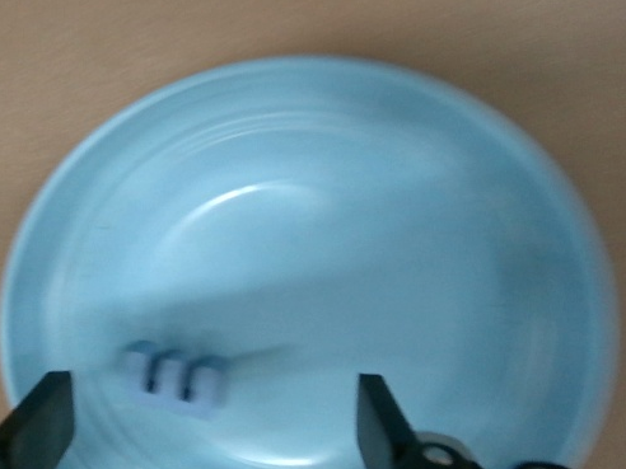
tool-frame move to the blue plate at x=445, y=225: 8.0 cm to the right, 5.8 cm up, 1.1 cm forward
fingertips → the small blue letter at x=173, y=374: 2.5 cm
